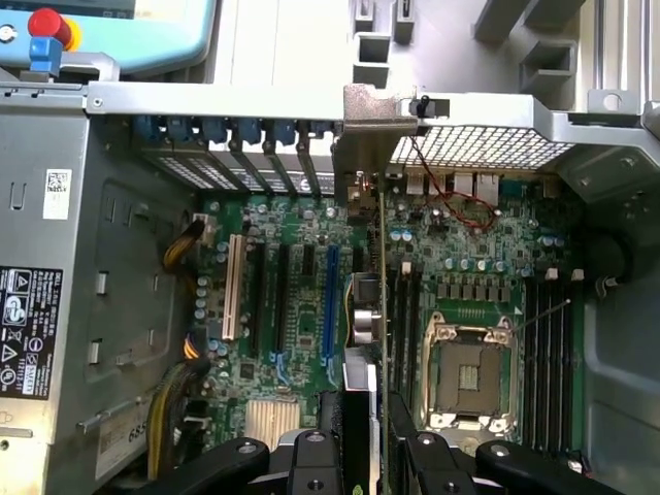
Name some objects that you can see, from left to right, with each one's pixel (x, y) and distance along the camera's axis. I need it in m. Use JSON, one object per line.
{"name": "red emergency stop button", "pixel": [44, 22], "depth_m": 0.334}
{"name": "green motherboard", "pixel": [524, 270], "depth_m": 0.328}

